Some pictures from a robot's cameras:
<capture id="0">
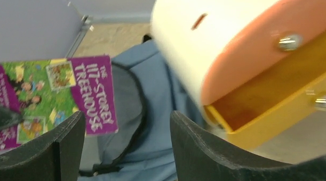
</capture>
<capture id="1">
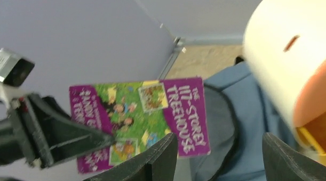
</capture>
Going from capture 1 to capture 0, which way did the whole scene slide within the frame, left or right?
left

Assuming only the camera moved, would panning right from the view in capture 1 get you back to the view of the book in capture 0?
yes

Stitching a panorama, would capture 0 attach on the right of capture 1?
yes

